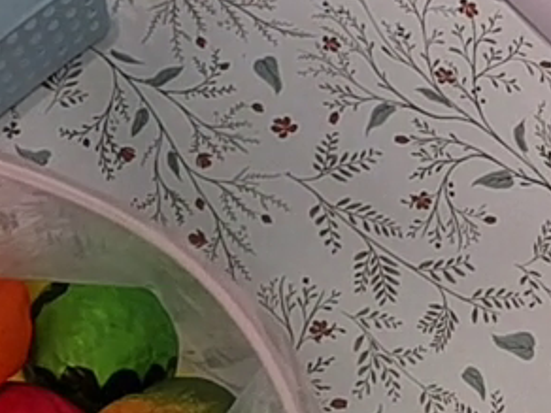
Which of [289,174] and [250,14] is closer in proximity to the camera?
[289,174]

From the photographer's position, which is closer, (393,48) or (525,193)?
(525,193)

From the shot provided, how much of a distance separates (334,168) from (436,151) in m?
0.076

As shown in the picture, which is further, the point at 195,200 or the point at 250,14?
the point at 250,14

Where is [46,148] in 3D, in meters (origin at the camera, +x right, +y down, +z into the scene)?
(-0.159, -0.039, 0.425)

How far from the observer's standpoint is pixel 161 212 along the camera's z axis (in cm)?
41.5

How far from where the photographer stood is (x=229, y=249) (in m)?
0.410

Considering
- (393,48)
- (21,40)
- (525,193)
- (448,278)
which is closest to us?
(21,40)

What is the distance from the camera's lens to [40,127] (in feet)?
1.412

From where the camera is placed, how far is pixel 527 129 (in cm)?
45.9

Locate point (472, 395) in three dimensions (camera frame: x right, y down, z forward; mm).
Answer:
(124, 121, 385)

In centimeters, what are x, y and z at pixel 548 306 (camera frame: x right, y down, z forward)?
(18.5, 7.0, 40.9)

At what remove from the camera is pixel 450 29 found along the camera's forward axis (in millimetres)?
487

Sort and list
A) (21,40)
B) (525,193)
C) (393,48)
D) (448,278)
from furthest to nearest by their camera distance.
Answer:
(393,48) → (525,193) → (448,278) → (21,40)

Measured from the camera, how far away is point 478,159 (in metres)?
0.446

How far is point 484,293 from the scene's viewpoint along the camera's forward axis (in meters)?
0.410

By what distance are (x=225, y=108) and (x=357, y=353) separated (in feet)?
0.623

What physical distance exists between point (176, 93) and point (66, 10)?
3.88 inches

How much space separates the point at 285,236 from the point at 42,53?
205 millimetres

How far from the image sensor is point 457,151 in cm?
44.7

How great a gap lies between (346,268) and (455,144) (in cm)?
12.5

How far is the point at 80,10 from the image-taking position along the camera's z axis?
407mm

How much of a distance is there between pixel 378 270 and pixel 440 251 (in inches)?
1.79
